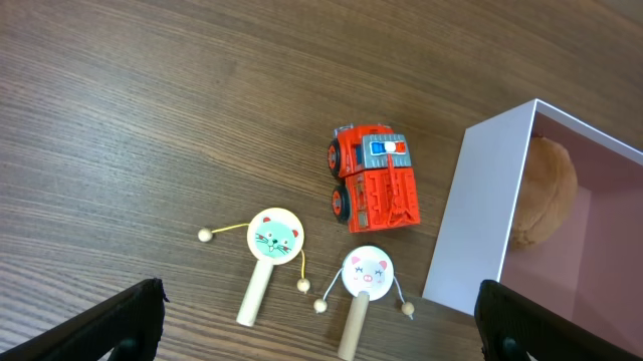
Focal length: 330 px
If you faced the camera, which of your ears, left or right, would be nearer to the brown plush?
left
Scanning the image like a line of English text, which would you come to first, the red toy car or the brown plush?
the red toy car
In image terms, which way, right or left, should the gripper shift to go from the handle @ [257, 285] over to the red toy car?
right
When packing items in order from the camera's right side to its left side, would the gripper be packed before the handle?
yes
